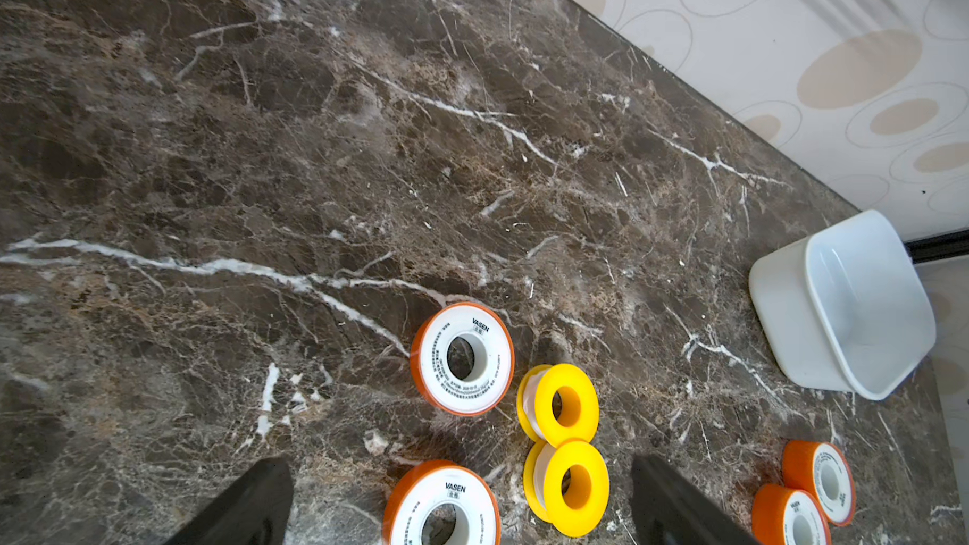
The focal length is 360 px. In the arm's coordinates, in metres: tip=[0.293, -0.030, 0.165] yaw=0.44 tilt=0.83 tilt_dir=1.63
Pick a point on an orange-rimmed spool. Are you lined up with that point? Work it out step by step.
Orange-rimmed spool: pixel (443, 527)
Where the gripper would land if lowered vertically: (368, 419)
Gap right in the picture ~ 0.054 m
Gap up in the picture ~ -0.066 m
Picture right, in the arm's axes = (cos(yaw), sin(yaw)) = (cos(0.44), sin(0.44)) = (0.905, 0.426)
Picture up, in the arm's axes = (-sin(yaw), cos(yaw)) = (-0.426, 0.905)
Move = gap right * picture right + gap up * picture up = 0.054 * (0.905, 0.426) + (-0.066) * (-0.426, 0.905) = (0.077, -0.037) m
Target = tip + move = (0.293, -0.030) + (0.077, -0.037) = (0.370, -0.067) m
Length of the move = sqrt(0.077**2 + (-0.037)**2) = 0.085 m
Lined up (within 0.02 m)? 0.085 >= 0.02, so no
